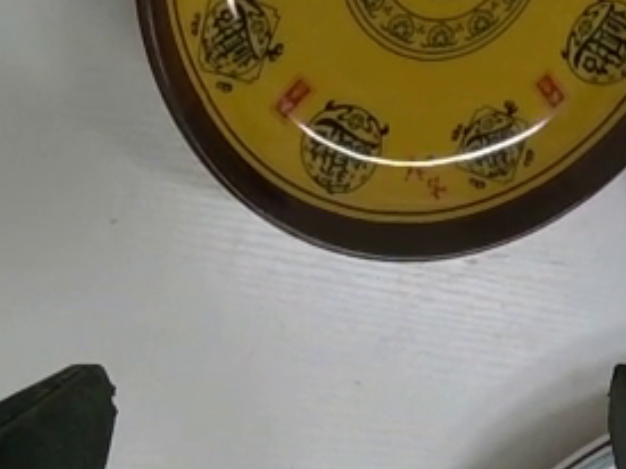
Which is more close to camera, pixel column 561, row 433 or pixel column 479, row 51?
Pixel column 479, row 51
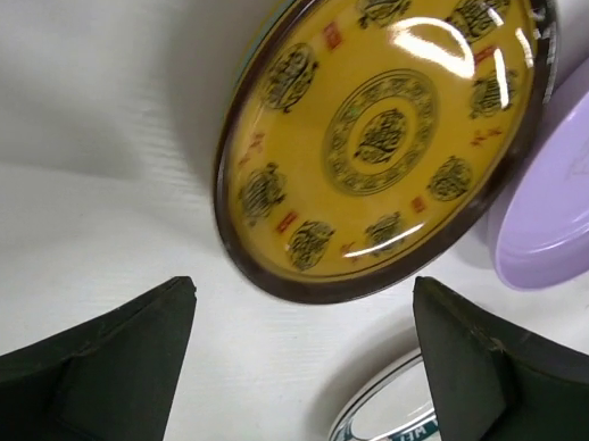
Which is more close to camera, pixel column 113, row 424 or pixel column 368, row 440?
Pixel column 113, row 424
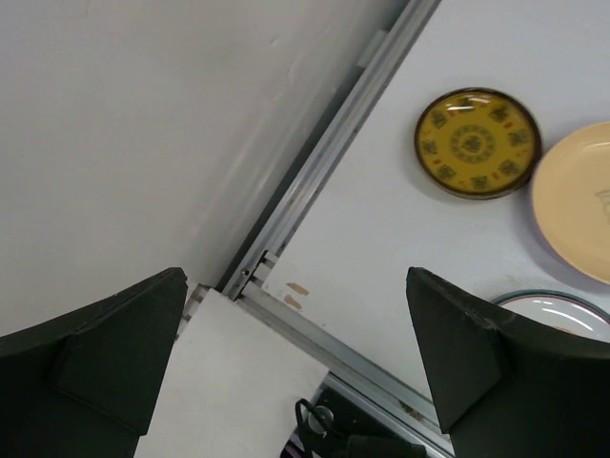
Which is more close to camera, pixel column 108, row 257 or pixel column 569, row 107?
Pixel column 108, row 257
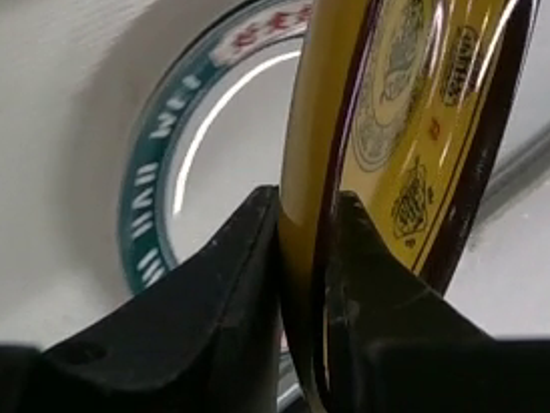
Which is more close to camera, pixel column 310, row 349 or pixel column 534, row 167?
Pixel column 310, row 349
